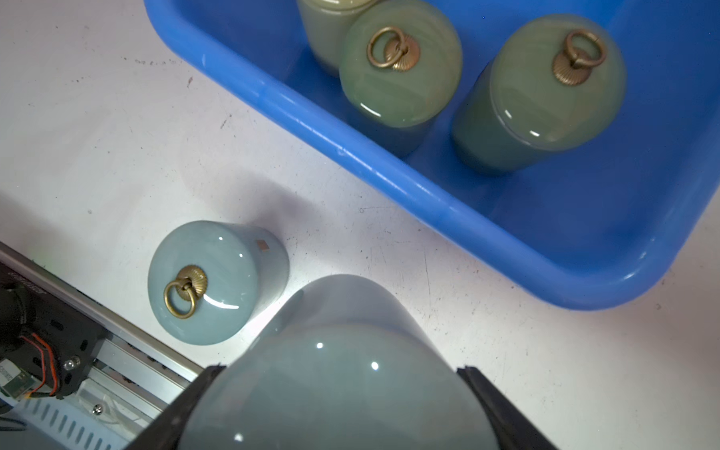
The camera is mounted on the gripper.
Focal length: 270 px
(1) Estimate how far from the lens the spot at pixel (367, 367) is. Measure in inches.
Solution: 2.5 inches from the camera.
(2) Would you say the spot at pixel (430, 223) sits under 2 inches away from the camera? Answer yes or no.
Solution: No.
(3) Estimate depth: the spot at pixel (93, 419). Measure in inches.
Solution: The depth is 9.9 inches.
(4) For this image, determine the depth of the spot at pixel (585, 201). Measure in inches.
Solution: Its depth is about 6.9 inches.
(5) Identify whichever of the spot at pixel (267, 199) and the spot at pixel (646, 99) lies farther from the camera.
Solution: My answer is the spot at pixel (267, 199).
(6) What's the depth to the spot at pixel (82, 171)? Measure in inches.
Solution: Depth: 10.5 inches.
